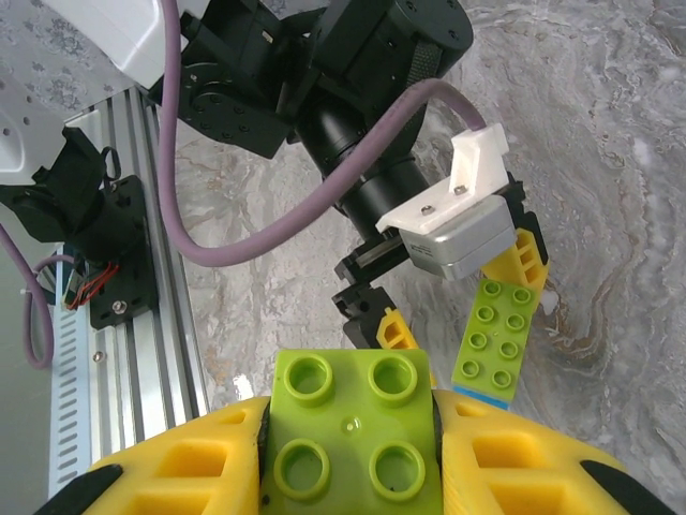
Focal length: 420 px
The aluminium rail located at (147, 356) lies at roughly 39.5 cm from the camera.
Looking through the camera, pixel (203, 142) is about 53.7 cm away.
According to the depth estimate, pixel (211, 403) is 35.6 cm from the camera.
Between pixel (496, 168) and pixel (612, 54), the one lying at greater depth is pixel (612, 54).
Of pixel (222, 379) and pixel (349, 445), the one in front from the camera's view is pixel (349, 445).
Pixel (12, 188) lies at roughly 34.0 cm from the camera.
